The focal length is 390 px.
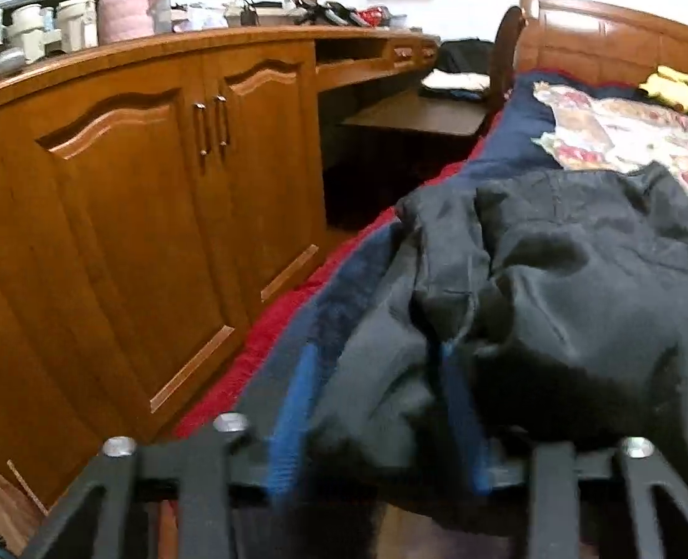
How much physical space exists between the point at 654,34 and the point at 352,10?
1437mm

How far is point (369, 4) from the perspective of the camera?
5.727ft

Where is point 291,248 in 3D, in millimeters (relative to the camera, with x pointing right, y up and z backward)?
(-135, 77, -985)

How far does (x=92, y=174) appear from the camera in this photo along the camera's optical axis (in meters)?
0.470

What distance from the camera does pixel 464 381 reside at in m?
0.092

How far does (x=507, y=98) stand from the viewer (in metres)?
1.082

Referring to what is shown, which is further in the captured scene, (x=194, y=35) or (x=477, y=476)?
(x=194, y=35)

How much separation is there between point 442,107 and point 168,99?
97.7 centimetres

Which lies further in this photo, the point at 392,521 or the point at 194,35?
the point at 194,35

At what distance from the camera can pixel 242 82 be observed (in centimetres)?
67.5

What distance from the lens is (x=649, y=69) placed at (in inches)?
46.51

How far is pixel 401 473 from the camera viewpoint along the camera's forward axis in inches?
3.43

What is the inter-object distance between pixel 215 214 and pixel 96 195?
264 millimetres

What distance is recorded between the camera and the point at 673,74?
1053mm

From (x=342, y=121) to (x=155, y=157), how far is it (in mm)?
771

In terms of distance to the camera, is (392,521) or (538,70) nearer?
(392,521)

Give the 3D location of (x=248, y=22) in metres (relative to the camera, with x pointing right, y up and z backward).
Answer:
(-0.338, 0.838, -1.053)
